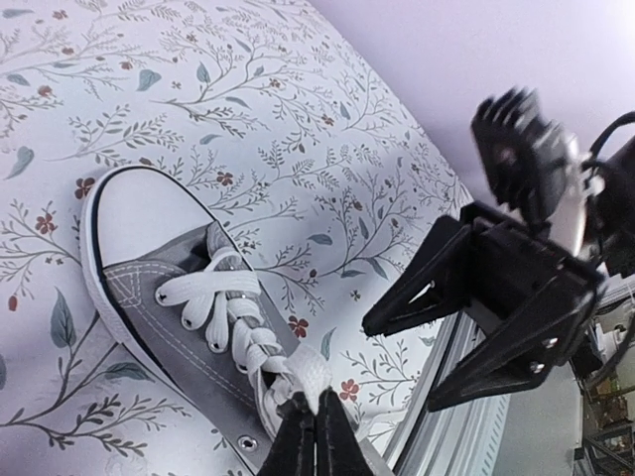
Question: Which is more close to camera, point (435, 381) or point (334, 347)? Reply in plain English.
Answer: The nearer to the camera, of point (435, 381) and point (334, 347), is point (334, 347).

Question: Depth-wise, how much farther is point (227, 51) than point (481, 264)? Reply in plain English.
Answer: Point (227, 51) sits deeper in the scene than point (481, 264), by 14.8 cm.

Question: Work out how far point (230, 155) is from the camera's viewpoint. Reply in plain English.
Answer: Seen from the camera, point (230, 155) lies at a depth of 26.4 cm.

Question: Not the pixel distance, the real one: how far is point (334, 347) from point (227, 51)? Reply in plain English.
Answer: The real-world distance between point (334, 347) and point (227, 51) is approximately 31.7 cm.

